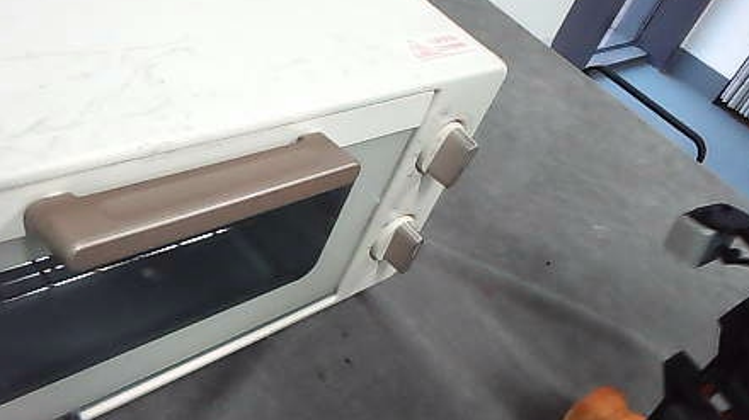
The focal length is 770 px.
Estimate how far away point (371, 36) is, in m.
0.397
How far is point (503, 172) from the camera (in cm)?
77.4
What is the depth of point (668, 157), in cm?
94.4
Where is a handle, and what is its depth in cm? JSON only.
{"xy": [102, 228], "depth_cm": 25.5}
